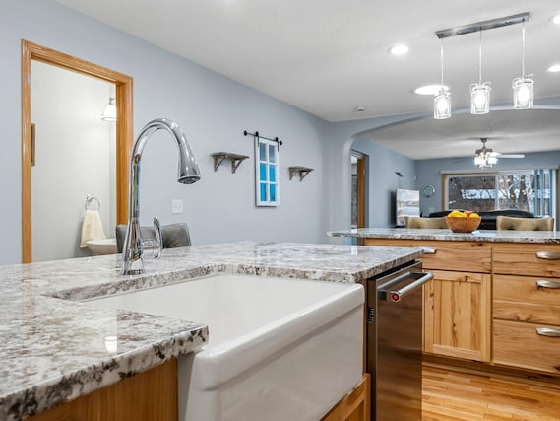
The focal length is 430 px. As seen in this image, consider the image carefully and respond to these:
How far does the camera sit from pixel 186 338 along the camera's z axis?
0.55 meters

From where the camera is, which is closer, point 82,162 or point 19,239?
point 19,239

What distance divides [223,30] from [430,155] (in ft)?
25.1

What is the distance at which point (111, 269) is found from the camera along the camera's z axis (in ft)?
3.83

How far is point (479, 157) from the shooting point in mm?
7285

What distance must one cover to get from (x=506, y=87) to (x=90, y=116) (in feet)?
12.8

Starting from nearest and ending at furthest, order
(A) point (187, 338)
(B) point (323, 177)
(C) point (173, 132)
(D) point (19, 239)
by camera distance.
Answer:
(A) point (187, 338)
(C) point (173, 132)
(D) point (19, 239)
(B) point (323, 177)

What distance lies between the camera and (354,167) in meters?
7.40

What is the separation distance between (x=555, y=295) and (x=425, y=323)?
0.78 metres

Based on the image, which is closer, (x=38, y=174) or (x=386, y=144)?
(x=38, y=174)

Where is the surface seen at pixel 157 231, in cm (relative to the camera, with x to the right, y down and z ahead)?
(-37, 6, 130)

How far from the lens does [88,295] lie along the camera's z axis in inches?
36.5

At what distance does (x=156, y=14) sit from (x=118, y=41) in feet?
1.35

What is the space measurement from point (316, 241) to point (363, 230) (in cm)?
194

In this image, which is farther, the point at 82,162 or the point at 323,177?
the point at 323,177

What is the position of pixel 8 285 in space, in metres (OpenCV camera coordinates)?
(-0.59, 0.16, 0.93)

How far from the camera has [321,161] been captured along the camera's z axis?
5504 mm

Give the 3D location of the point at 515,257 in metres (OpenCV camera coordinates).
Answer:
(1.42, 0.28, 2.57)

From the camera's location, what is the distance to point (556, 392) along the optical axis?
2.48 m

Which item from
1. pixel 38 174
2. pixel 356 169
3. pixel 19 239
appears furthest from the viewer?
pixel 356 169

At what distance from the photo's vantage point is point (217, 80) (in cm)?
371

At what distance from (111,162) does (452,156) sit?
8.02 meters

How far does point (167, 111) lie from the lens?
3.20 meters
